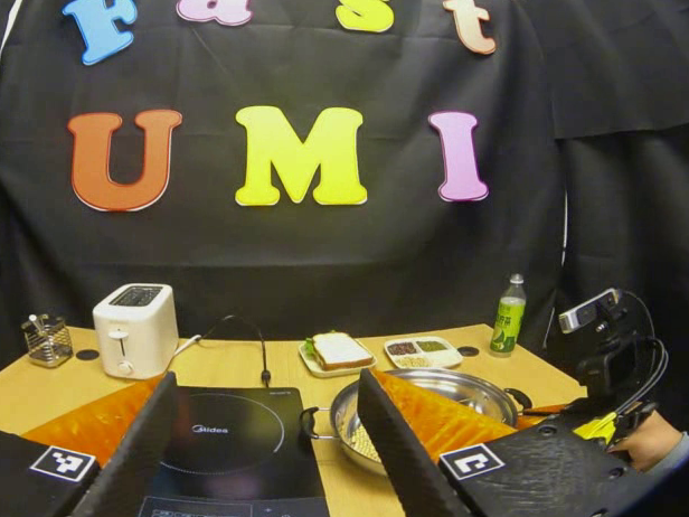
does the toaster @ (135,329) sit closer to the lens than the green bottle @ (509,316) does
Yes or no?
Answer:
yes
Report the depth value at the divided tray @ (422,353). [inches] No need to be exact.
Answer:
About 28 in from the camera.
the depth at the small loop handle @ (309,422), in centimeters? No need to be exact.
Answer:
The camera is 43 cm from the small loop handle @ (309,422).
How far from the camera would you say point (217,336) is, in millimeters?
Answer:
Point (217,336) sits about 848 mm away.
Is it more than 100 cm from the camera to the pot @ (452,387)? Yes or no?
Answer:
no
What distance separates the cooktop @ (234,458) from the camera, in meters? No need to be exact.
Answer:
I'd say 0.35 m.
